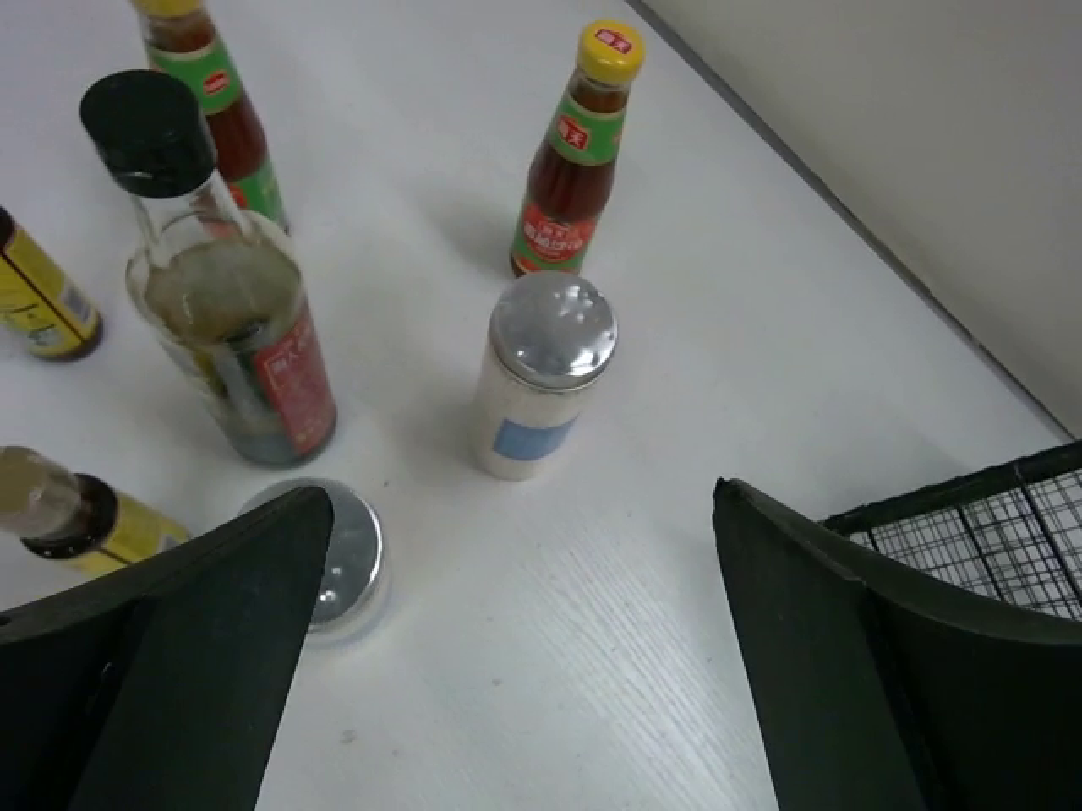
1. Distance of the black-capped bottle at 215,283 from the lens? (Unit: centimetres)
24.2 centimetres
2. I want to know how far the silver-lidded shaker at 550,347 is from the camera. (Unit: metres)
0.296 metres
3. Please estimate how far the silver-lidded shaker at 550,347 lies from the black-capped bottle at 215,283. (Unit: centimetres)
13.5 centimetres
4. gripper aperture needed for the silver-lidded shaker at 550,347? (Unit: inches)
2.1 inches
